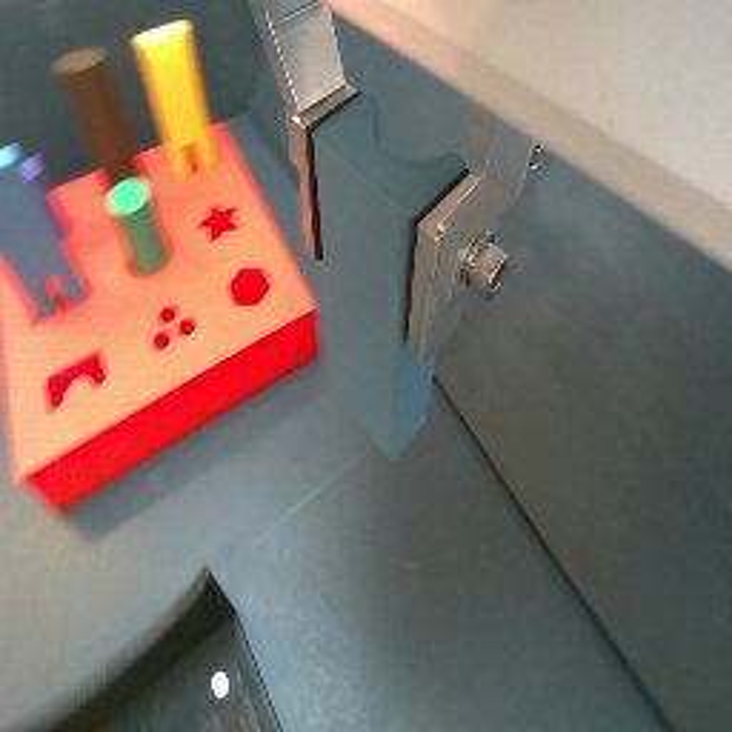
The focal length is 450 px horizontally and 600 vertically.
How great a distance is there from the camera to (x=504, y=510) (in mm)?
343

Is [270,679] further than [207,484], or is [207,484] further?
[207,484]

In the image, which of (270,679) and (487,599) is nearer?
(270,679)

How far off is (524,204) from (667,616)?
230 mm

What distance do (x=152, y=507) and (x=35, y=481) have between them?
0.08 metres

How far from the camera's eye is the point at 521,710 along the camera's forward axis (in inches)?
11.20

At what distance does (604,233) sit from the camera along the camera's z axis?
30.6 centimetres

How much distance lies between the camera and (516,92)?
0.247ft

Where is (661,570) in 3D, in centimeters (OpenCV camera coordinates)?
(19.2, 9.7, 27.9)

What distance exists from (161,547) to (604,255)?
1.159 ft

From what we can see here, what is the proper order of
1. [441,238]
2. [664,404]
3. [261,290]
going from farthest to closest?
[261,290]
[664,404]
[441,238]

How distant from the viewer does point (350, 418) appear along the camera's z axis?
0.38m

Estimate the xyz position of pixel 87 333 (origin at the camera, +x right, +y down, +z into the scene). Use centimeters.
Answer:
(-21.4, -2.0, 35.1)

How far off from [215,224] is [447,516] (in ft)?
0.91

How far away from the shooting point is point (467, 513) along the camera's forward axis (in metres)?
0.34

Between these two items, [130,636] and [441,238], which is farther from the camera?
[130,636]

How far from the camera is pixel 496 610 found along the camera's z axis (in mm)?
311

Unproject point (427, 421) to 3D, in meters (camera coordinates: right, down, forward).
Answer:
(0.059, 0.035, 0.376)

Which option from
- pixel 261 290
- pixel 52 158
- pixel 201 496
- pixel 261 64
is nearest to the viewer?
pixel 201 496

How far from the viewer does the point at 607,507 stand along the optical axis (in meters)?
0.30

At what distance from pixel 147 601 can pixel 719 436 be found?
378mm

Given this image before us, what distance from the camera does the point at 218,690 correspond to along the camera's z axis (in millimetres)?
277

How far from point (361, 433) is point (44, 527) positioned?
24.8cm
